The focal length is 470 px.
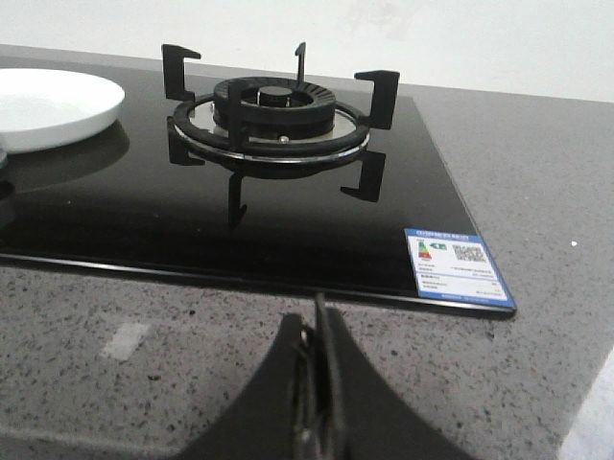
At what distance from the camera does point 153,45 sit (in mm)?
682

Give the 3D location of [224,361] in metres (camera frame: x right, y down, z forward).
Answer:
(-0.033, 0.059, 0.194)

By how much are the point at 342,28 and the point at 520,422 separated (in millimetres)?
586

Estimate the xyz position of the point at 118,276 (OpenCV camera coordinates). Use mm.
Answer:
(-92, 29, 236)

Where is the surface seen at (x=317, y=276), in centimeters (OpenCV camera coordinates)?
(0.7, 2.9, 24.1)

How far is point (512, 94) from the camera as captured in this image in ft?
2.209

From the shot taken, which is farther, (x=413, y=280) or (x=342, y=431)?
(x=413, y=280)

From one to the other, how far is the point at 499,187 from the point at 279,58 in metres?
0.415

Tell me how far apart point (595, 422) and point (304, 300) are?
0.128 metres

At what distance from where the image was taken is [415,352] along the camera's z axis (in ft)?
0.680

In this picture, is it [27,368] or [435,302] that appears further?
[435,302]

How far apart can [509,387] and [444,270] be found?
72 mm

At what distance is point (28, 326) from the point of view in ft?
0.661

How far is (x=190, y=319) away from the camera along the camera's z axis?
0.701ft

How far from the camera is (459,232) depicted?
29.1 centimetres

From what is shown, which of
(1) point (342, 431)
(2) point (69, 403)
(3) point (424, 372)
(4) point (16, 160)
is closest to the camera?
(1) point (342, 431)

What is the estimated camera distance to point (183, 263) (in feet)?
0.796

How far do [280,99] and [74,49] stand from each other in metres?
0.439

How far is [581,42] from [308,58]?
0.372 m

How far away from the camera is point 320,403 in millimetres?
88

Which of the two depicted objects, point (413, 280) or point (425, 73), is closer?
point (413, 280)

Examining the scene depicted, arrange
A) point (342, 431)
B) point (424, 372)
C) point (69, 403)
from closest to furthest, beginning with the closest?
point (342, 431) < point (69, 403) < point (424, 372)

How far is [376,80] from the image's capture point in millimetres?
400
